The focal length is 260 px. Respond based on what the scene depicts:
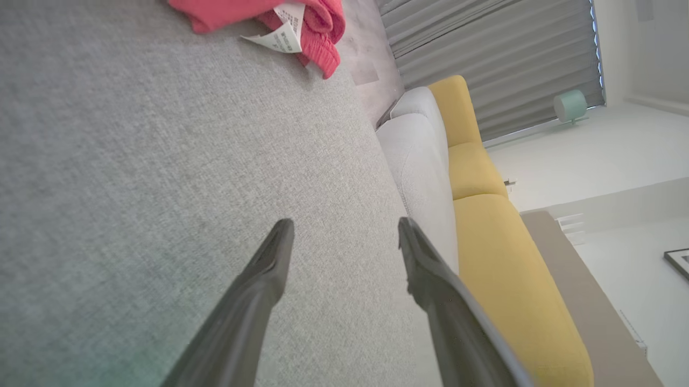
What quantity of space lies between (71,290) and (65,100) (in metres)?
0.062

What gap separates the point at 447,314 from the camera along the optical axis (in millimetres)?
66

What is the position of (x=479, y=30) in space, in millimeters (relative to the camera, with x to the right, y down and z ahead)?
(1491, -1941, 2847)

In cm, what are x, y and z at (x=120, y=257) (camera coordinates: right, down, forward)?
(-7.7, 1.8, 8.8)

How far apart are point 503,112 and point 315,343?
376.4 centimetres

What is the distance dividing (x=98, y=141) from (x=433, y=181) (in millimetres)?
855

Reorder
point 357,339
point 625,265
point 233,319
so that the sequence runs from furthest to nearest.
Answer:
point 625,265 > point 357,339 > point 233,319

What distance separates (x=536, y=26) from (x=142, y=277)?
3859mm

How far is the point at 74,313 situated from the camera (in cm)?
7.5

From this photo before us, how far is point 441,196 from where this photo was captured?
906 mm

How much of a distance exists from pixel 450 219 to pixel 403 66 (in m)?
2.851

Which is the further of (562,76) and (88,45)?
(562,76)

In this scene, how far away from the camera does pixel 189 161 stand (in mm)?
115

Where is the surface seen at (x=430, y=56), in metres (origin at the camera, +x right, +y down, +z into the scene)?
(1.016, -1.779, 3.094)

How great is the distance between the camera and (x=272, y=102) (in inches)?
6.66

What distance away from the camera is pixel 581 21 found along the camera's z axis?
2.552 metres

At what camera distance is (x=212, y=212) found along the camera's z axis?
11.8 centimetres

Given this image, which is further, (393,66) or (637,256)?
(393,66)

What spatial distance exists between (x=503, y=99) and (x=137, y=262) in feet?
12.457

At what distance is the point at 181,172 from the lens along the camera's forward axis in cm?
11.0

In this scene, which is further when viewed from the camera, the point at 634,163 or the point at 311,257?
the point at 634,163

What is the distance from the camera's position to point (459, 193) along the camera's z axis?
5.626 feet

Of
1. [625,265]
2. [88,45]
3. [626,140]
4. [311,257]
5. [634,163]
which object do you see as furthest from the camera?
[626,140]
